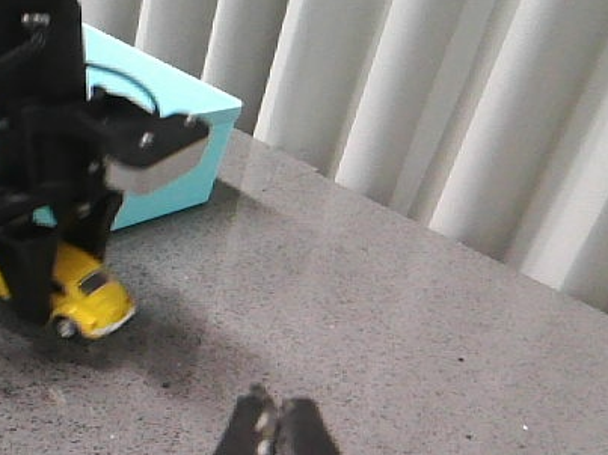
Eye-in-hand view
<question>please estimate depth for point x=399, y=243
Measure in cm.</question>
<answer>73.2cm.</answer>
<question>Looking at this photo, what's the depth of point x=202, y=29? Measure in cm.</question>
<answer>91.7cm.</answer>
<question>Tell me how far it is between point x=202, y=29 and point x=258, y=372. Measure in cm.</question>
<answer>55.3cm.</answer>
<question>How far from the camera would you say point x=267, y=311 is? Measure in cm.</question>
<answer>56.5cm.</answer>
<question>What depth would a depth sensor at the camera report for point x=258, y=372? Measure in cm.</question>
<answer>49.5cm.</answer>
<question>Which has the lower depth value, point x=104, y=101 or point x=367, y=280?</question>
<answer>Point x=104, y=101.</answer>
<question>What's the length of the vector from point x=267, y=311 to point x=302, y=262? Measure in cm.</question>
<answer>9.2cm.</answer>
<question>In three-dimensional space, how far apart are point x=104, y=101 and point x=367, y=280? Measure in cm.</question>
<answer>31.4cm.</answer>
